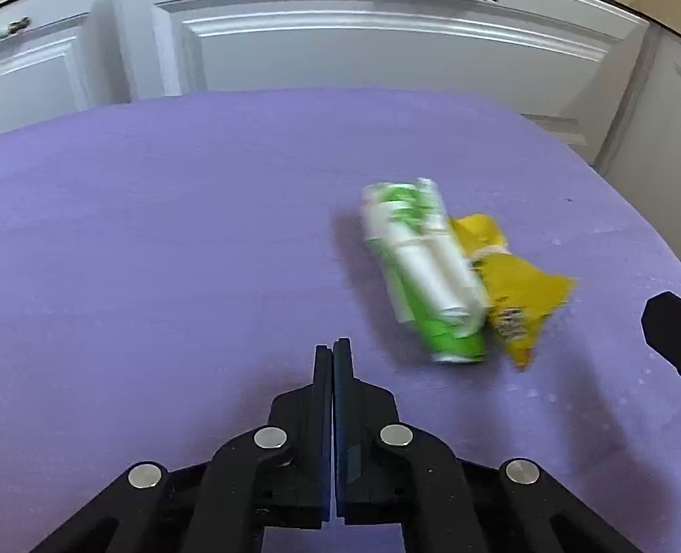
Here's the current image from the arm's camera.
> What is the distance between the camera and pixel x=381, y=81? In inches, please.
18.3
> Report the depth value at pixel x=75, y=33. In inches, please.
14.0
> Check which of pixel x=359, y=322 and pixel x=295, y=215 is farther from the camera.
pixel x=295, y=215
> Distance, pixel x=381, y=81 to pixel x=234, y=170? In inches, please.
13.3
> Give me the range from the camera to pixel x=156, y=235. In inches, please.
6.9
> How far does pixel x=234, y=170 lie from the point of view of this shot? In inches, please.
8.2
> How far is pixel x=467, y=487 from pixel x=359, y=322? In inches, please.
3.7
